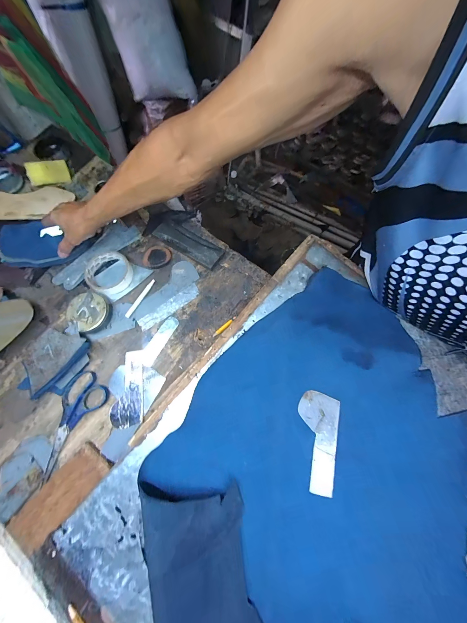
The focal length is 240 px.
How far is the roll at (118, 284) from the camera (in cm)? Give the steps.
Edge pixels: (84, 273), (133, 273)
Physical size across the line of sight ≈ 9.8 cm
Apparent size = 133 − 84 = 49 px
Distance from the camera = focal length × physical size ÷ apparent size = 240 × 9.8 ÷ 49 = 48.0 cm
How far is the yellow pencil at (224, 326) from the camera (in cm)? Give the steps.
Edge pixels: (214, 336), (233, 319)
Physical size across the line of sight ≈ 4.9 cm
Apparent size = √((233 − 214)² + (336 − 319)²) = 25 px
Distance from the camera = focal length × physical size ÷ apparent size = 240 × 4.9 ÷ 25 = 47.0 cm
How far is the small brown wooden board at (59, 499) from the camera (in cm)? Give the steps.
Edge pixels: (100, 452), (17, 542)
Physical size across the line of sight ≈ 18.2 cm
Apparent size = √((100 − 17)² + (542 − 452)²) = 122 px
Distance from the camera = focal length × physical size ÷ apparent size = 240 × 18.2 ÷ 122 = 35.8 cm
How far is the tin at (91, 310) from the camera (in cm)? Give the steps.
Edge pixels: (65, 312), (111, 312)
Physical size across the line of sight ≈ 8.6 cm
Apparent size = 111 − 65 = 46 px
Distance from the camera = focal length × physical size ÷ apparent size = 240 × 8.6 ÷ 46 = 44.9 cm
